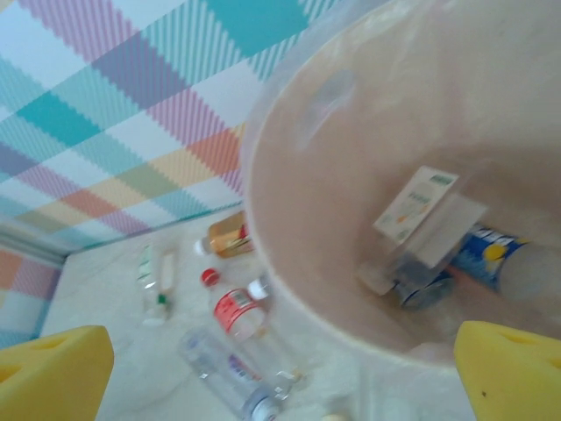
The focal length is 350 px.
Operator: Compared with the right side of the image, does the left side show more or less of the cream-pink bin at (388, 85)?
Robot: less
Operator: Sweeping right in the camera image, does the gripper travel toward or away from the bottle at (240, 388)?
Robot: away from
